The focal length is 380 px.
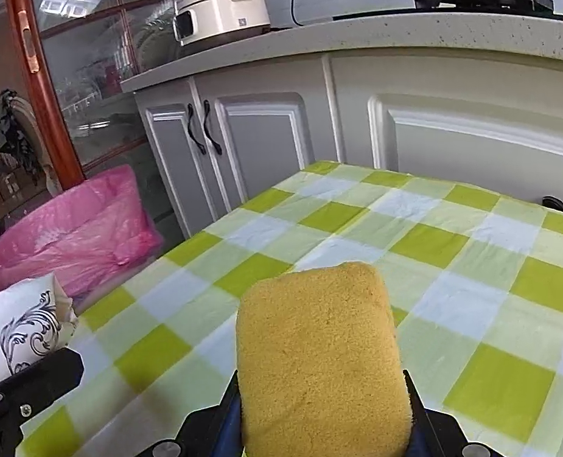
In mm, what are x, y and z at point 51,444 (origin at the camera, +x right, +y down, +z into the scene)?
(-184, 153, 212)

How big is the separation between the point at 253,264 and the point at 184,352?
112 mm

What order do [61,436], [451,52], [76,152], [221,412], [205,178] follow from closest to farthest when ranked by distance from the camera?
1. [221,412]
2. [61,436]
3. [451,52]
4. [205,178]
5. [76,152]

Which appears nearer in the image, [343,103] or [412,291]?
[412,291]

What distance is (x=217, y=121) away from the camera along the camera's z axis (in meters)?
0.780

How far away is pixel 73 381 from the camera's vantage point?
0.450 ft

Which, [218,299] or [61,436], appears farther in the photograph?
[218,299]

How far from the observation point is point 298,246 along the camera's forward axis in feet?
1.179

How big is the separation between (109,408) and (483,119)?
18.30 inches

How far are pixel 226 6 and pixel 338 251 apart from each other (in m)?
0.936

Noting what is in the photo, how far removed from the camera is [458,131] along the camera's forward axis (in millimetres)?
408

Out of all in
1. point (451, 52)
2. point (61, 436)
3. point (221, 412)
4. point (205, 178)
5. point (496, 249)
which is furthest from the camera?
point (205, 178)

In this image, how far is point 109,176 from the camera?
0.508 metres

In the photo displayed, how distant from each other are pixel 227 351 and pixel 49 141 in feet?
3.576

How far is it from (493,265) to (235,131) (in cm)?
59.7

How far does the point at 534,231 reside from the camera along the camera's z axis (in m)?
0.300

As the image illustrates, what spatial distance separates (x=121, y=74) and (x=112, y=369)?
1183 mm

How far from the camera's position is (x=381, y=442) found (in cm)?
8.5

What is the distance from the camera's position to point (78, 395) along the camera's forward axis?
25.2 centimetres

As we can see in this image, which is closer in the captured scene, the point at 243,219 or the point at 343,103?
the point at 243,219

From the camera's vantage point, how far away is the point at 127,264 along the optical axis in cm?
39.3

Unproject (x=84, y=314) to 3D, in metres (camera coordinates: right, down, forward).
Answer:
(-0.210, 0.081, 0.350)

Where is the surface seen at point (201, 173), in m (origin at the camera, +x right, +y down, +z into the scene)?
(-0.208, -0.145, 0.952)
